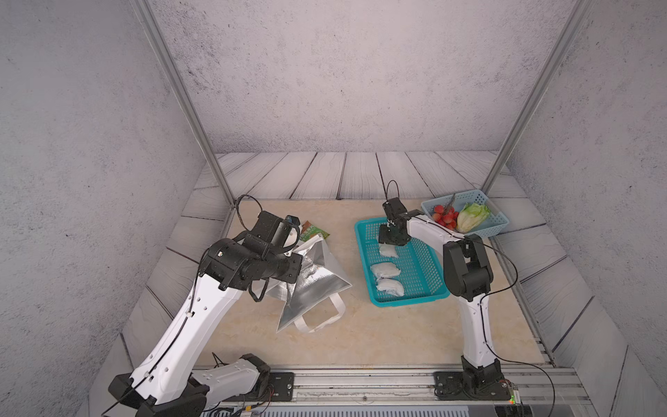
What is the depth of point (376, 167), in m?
1.135
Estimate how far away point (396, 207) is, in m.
0.858
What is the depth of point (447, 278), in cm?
61.9
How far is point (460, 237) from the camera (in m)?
0.616
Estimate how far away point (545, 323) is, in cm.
88.4
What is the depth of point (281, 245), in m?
0.504
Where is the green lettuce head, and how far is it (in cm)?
(472, 215), 108.6 cm
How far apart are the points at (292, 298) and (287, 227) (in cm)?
49.9
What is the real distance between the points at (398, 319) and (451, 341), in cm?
17.4
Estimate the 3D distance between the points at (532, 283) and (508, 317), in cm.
16.8
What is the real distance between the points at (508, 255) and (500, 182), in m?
0.320
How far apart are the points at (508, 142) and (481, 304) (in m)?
0.722
